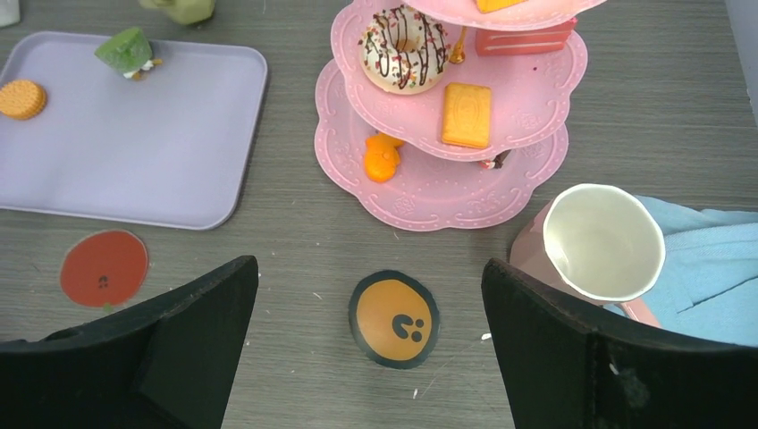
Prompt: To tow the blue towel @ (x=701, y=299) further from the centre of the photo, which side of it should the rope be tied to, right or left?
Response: Right.

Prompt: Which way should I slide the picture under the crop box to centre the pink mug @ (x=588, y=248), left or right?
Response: Left.

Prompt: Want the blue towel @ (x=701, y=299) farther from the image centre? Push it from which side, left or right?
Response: Left.

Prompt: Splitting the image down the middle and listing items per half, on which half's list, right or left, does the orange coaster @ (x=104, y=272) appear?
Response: Left.

